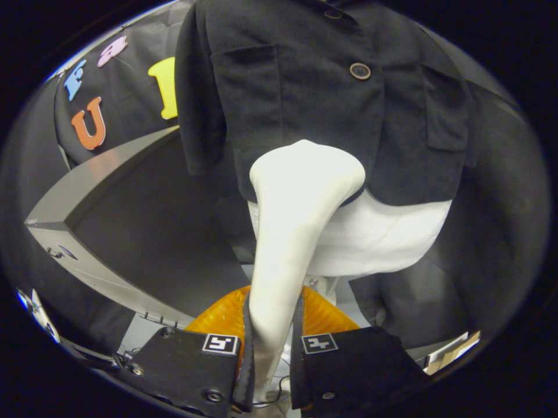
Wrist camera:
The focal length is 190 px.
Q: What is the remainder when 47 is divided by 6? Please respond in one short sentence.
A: The remainder when 47 is divided by 6 is 5.
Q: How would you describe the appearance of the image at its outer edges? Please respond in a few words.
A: Dark, with a curved fisheye border.
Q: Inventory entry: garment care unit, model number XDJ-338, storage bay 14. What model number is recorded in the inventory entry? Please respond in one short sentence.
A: The recorded model number is XDJ-338.
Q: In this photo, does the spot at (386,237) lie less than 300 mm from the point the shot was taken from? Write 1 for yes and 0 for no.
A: 1
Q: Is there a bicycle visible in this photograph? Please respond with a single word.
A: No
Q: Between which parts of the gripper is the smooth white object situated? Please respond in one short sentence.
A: The smooth white object is between the gripper's two orange-and-black fingers.
